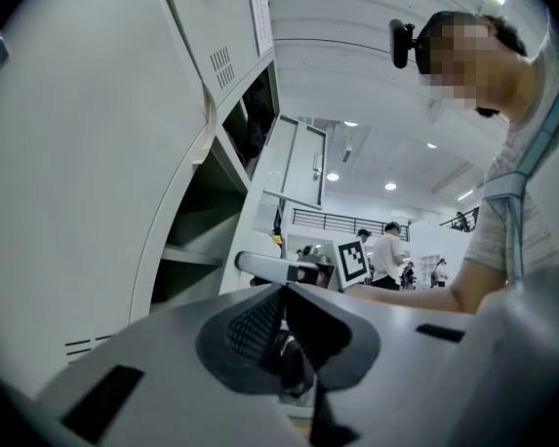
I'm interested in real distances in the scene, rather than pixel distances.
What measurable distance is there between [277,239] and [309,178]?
0.335m

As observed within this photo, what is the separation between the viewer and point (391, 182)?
4644 millimetres

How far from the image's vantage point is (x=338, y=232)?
5.650m

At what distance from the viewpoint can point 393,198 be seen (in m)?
5.261

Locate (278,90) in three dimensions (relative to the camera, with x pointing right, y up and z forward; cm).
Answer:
(-0.7, 55.6, 48.2)

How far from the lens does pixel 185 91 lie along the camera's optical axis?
13.5 cm

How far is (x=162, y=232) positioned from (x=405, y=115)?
2021 mm

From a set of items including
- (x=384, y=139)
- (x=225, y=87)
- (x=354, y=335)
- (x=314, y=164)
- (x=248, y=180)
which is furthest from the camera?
(x=384, y=139)

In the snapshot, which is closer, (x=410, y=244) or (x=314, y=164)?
(x=314, y=164)

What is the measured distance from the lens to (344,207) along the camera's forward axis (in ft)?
18.861

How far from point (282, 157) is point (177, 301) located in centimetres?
64.9

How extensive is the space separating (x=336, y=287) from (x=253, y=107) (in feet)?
2.064

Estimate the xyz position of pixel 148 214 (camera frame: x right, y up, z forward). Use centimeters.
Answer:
(-15.2, 0.9, 14.0)

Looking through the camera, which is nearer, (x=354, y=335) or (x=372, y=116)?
(x=354, y=335)

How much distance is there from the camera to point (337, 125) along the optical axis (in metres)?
3.362

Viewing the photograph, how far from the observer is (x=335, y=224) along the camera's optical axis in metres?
5.718

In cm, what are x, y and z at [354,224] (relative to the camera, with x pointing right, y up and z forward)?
(306.0, -8.3, 561.6)

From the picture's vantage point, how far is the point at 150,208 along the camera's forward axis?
142 millimetres

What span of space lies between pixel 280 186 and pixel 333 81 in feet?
4.776

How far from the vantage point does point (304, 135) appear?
1.973 ft

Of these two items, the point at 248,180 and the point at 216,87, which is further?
the point at 248,180

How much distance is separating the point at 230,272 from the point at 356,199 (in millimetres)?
6606

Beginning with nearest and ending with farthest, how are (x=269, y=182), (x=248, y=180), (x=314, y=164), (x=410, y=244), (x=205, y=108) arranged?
(x=205, y=108), (x=248, y=180), (x=269, y=182), (x=314, y=164), (x=410, y=244)
